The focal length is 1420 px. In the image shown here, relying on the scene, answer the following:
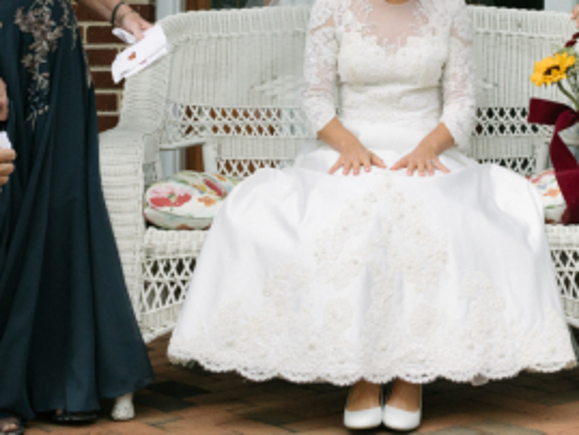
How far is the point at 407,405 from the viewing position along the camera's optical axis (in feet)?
12.4

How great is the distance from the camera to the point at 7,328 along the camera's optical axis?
3.90 meters

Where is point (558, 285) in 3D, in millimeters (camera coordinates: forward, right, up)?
(4010, 766, -193)

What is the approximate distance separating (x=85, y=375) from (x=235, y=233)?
0.57 m

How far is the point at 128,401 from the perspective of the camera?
4.00m

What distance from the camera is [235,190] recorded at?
410 centimetres

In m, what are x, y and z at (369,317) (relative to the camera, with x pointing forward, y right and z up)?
(3.74, 0.21, -0.26)

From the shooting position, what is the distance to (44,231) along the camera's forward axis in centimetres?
393

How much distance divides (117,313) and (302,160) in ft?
2.48

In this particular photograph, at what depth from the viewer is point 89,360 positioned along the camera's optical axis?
3.95 meters

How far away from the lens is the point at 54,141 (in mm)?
3977

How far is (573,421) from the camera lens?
3889 millimetres

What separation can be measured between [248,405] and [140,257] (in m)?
0.54

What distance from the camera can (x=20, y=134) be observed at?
3947mm

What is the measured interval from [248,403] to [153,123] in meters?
1.01

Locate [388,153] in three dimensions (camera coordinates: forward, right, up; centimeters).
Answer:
(433, 30, 19)

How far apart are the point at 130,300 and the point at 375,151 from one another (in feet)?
2.93

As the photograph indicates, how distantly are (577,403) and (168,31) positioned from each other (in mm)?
1901
